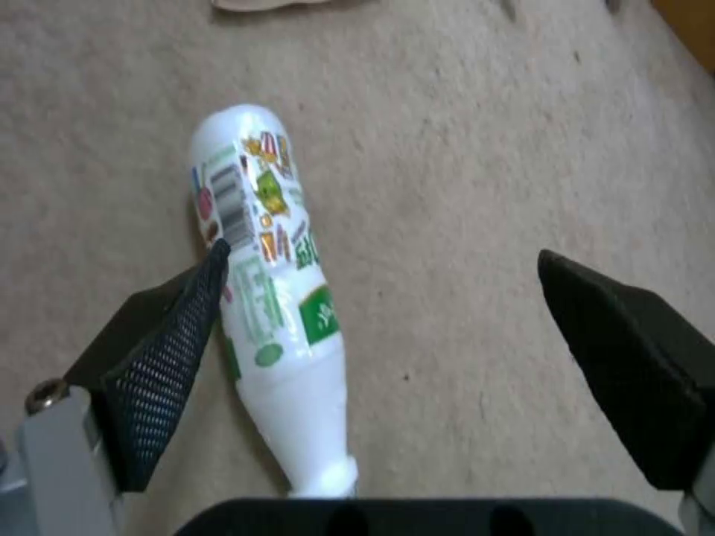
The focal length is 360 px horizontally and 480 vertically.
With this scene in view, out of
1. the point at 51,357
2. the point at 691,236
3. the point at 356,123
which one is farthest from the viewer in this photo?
the point at 691,236

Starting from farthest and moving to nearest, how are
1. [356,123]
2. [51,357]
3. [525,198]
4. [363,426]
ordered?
[525,198] > [356,123] > [363,426] > [51,357]

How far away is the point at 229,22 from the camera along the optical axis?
7.79 inches

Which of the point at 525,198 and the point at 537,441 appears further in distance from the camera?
the point at 525,198

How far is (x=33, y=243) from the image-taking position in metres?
0.136

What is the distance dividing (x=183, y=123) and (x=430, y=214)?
0.146 m

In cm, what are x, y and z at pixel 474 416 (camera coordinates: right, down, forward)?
(6.8, 6.5, 21.5)

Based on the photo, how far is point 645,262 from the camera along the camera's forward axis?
0.355 m

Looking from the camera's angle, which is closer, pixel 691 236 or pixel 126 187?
pixel 126 187

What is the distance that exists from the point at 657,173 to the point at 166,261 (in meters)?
0.511

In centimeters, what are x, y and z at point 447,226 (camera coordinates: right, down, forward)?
(5.8, -2.2, 23.9)

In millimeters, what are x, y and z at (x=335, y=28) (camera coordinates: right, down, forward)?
(-15, -117, 233)

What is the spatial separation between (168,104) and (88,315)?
0.081m

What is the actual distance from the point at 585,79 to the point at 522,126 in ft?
0.465

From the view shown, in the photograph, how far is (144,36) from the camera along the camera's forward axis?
17.3cm

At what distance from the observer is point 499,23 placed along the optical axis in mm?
328

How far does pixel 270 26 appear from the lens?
210mm

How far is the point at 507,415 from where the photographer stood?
227 millimetres

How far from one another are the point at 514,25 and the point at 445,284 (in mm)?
231

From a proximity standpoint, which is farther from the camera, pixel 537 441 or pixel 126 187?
pixel 537 441

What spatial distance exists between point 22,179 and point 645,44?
2.198ft

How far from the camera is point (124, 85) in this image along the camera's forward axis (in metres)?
0.164

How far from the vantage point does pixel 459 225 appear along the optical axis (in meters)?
0.245
